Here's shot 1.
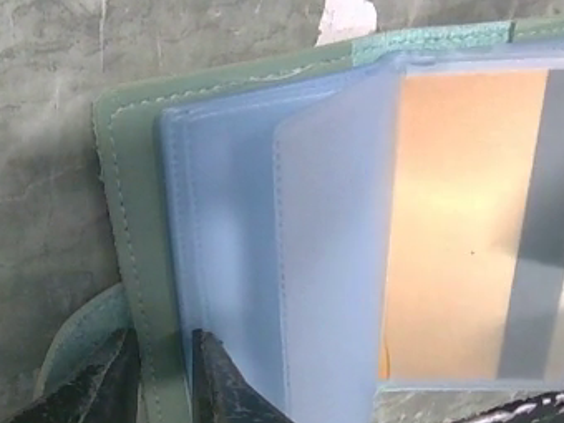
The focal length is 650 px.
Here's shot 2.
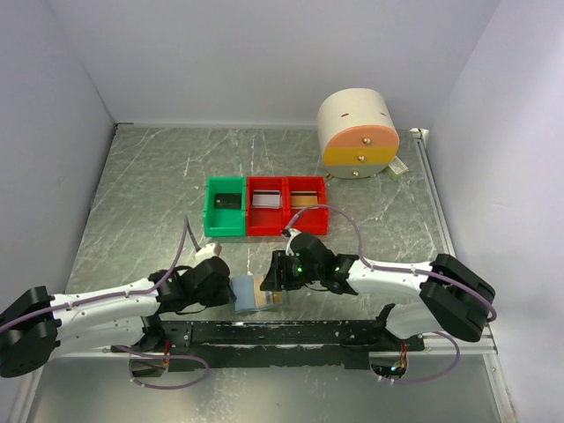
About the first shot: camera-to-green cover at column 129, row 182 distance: 133 millimeters
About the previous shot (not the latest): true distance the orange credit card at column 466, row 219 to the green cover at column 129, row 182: 87 millimeters
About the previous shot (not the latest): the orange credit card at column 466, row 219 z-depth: 171 millimeters
